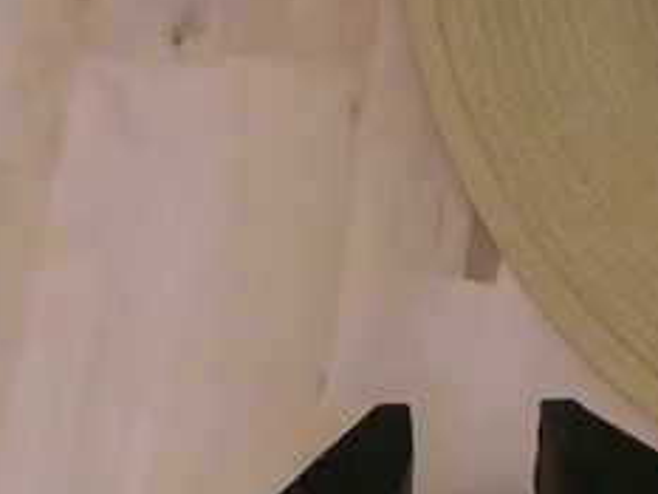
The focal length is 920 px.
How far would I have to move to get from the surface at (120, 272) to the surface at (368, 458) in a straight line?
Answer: 19.2 cm
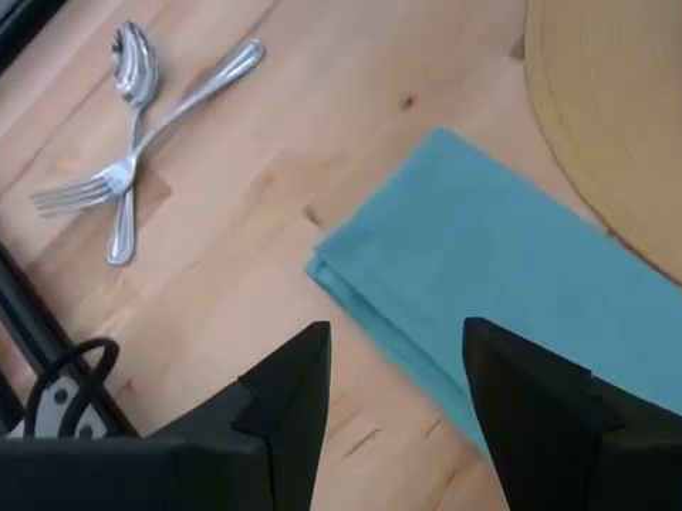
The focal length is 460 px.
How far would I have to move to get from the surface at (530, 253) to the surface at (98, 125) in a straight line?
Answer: 33.2 cm
